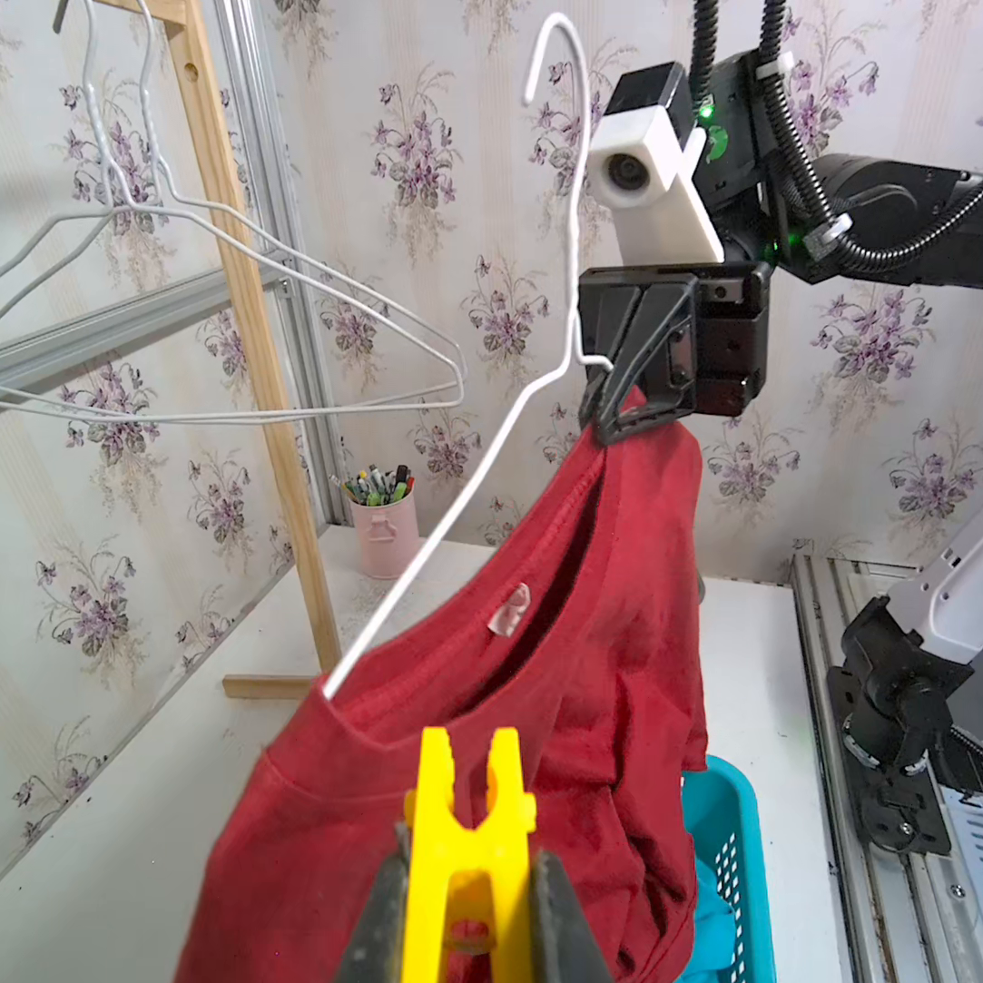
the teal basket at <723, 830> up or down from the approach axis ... down
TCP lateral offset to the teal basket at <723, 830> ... 7 inches to the right
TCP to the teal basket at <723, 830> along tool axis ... 10 inches
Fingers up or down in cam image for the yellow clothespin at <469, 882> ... up
